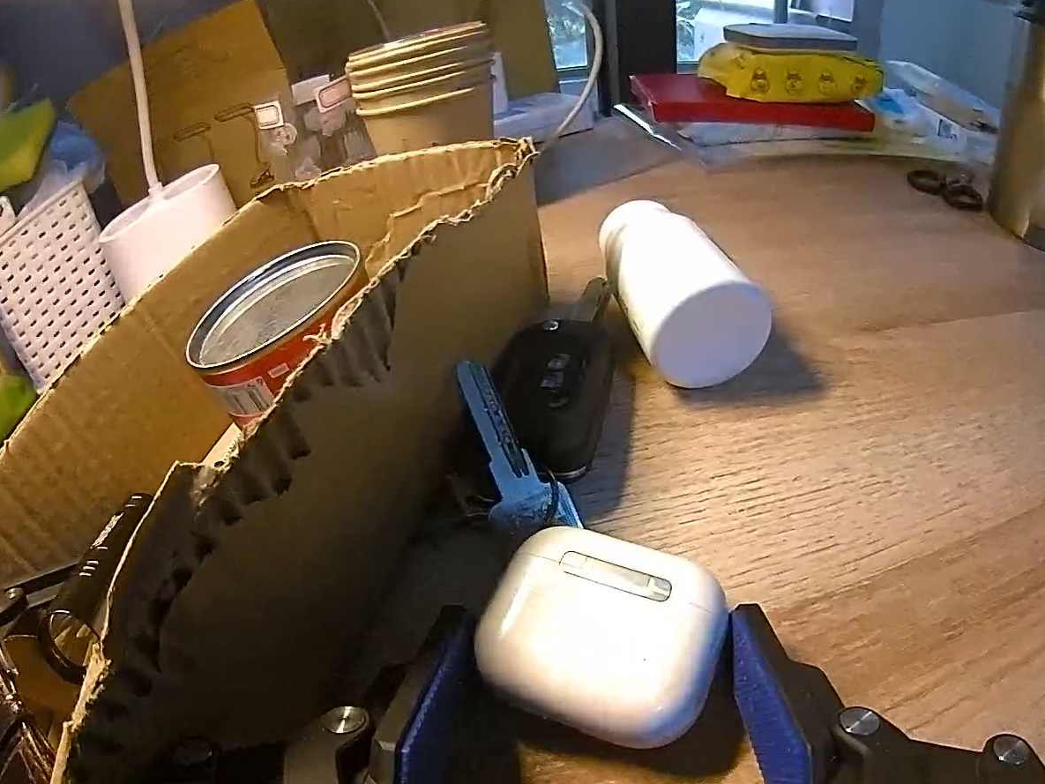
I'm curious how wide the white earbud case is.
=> about 1.9 in
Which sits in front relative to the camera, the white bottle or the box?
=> the box
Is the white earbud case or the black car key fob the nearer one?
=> the white earbud case
